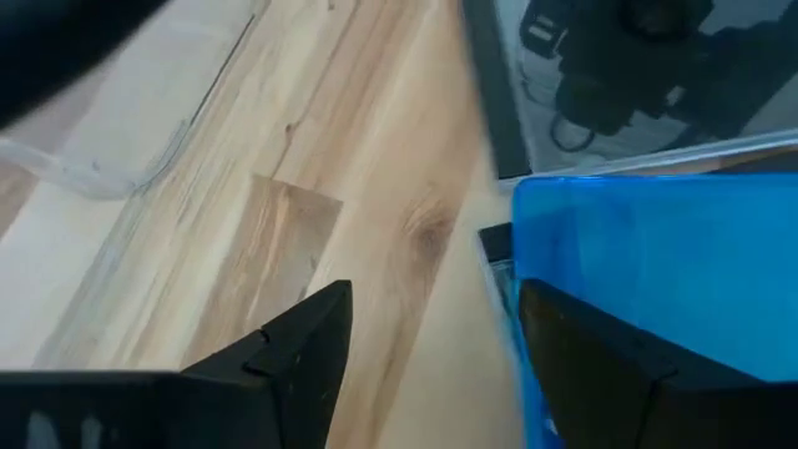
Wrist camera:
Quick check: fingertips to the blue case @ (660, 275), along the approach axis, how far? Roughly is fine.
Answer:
roughly 21 millimeters
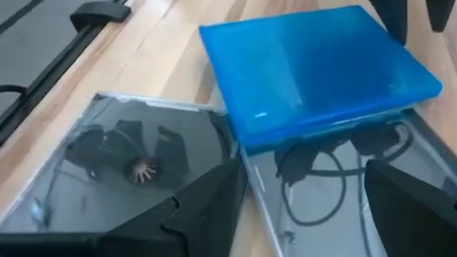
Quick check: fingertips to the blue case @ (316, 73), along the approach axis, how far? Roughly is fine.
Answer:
roughly 147 millimeters
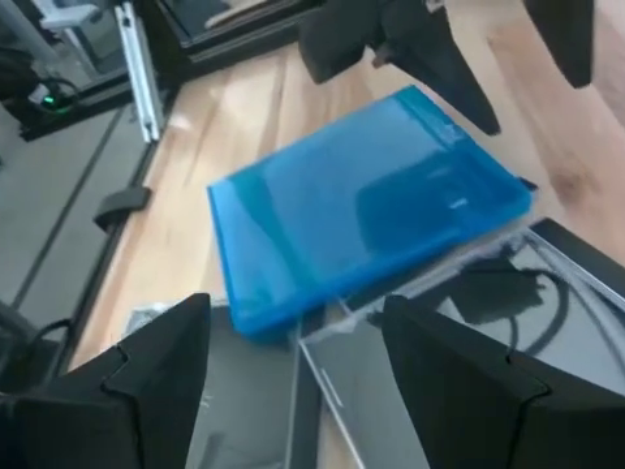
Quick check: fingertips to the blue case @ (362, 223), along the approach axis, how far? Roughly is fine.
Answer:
roughly 138 millimeters
